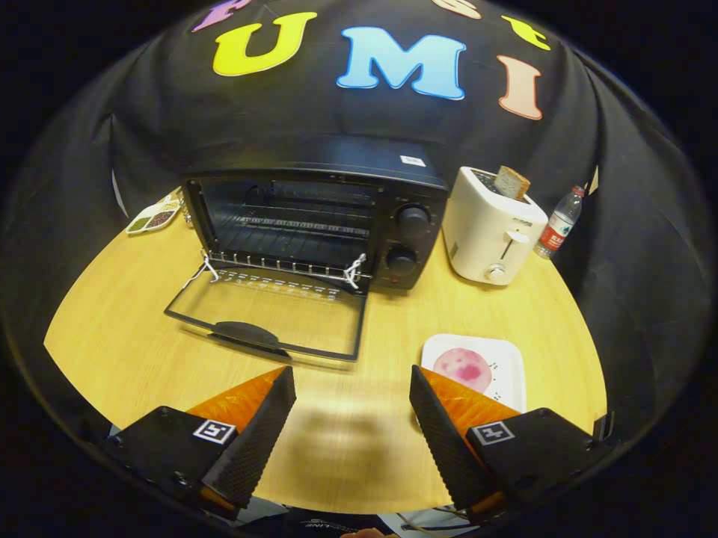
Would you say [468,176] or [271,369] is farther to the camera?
[468,176]

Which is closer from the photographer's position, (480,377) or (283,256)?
(480,377)

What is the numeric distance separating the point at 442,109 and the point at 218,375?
825 mm

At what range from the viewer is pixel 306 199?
45.2cm

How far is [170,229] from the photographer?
0.444 metres

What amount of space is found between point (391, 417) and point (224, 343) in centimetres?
22.9

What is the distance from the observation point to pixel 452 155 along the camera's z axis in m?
0.619

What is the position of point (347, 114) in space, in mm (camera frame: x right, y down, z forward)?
(-32, -487, 544)

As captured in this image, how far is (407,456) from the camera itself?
177 millimetres

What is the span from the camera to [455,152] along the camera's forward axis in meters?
0.609

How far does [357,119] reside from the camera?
21.92 inches

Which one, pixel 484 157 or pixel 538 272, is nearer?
pixel 538 272

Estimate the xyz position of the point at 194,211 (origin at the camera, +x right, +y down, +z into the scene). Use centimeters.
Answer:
(-22.7, -9.4, 27.7)

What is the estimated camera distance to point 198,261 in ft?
1.240

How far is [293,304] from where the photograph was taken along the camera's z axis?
1.079ft

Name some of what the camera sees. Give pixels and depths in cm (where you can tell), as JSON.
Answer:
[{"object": "small divided dish", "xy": [155, 217], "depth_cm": 44.6}, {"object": "white pop-up toaster", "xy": [491, 232], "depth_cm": 32.3}, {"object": "black toaster oven", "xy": [324, 217], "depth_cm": 41.4}, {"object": "bread slice", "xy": [512, 182], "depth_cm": 34.9}, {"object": "water bottle", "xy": [562, 223]}, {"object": "white tray", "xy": [506, 359], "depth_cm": 27.8}]

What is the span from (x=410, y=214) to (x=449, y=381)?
0.628 ft

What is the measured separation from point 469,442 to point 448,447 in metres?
0.011
